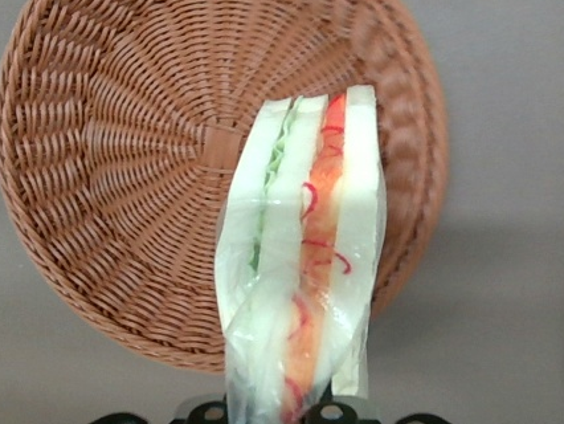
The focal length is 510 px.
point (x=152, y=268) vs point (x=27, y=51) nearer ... point (x=27, y=51)
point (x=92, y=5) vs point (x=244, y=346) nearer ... point (x=244, y=346)
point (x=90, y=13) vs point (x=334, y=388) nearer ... point (x=334, y=388)
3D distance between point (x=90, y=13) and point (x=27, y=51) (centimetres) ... 4.6
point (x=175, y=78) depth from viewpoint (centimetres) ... 36.6
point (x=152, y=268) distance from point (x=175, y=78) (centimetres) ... 14.0
